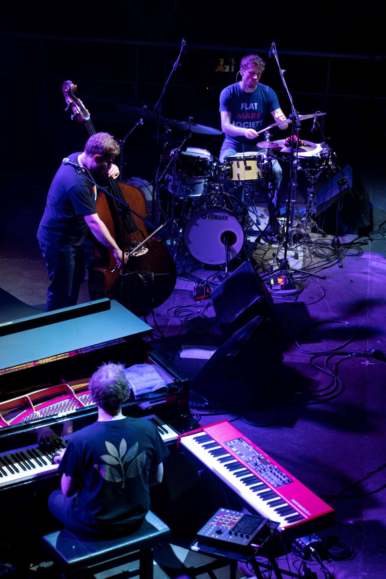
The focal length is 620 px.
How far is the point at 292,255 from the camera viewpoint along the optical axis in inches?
320

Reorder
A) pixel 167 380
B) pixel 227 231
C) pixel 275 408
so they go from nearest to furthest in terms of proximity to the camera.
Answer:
pixel 167 380 → pixel 275 408 → pixel 227 231

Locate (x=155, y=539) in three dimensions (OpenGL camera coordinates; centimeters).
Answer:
(-18, -124, -306)

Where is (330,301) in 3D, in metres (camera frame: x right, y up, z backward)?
(1.54, -0.13, -6.92)

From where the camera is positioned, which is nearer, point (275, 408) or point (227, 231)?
point (275, 408)

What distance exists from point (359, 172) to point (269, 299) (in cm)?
675

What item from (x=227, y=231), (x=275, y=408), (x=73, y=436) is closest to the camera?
(x=73, y=436)

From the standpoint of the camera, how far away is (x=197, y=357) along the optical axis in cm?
578

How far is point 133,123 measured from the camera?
13117 millimetres

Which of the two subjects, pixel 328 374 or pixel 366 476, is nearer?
pixel 366 476

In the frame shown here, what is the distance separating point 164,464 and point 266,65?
1332 cm

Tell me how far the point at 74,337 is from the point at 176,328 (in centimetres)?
270

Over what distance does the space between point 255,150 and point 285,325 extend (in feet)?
9.36

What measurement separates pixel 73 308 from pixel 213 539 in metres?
1.72

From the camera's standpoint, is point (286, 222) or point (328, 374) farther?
point (286, 222)

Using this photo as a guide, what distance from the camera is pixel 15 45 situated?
15.3 m

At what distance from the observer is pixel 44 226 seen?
213 inches

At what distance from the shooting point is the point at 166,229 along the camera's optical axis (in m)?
8.40

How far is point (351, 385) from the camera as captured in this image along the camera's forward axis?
214 inches

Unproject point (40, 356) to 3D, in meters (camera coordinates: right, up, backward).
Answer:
(-0.85, -0.37, -3.45)

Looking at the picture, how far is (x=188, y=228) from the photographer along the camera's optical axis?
7320mm

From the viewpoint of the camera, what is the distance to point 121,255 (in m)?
5.37

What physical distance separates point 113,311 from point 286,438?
1.72 meters
